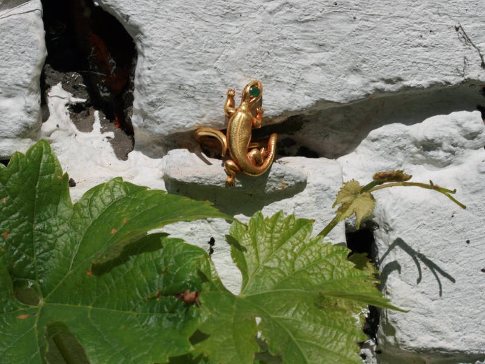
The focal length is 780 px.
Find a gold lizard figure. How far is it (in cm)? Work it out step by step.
Position in the image: (242, 136)
Endpoints: (235, 182), (246, 85)
Size in the image = √((246 − 235)² + (182 − 85)²) = 98 px
Real size ≈ 4.1 cm
Distance from the camera = focal length × real size ÷ size in the image = 780 × 4.1 ÷ 98 = 32.6 cm
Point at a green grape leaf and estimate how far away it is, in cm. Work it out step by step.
Position in the image: (354, 202)
Endpoints: (342, 187), (365, 217)
Size in the image = √((365 − 342)² + (217 − 187)²) = 38 px
Real size ≈ 1.6 cm
Distance from the camera = focal length × real size ÷ size in the image = 780 × 1.6 ÷ 38 = 32.8 cm
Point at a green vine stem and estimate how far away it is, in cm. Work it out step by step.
Position in the image: (384, 184)
Endpoints: (319, 233), (454, 189)
Size in the image = √((454 − 319)² + (233 − 189)²) = 142 px
Real size ≈ 6.0 cm
Distance from the camera = focal length × real size ÷ size in the image = 780 × 6.0 ÷ 142 = 33.0 cm
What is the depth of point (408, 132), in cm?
35.8
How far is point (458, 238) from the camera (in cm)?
35.1
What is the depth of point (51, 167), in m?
0.30
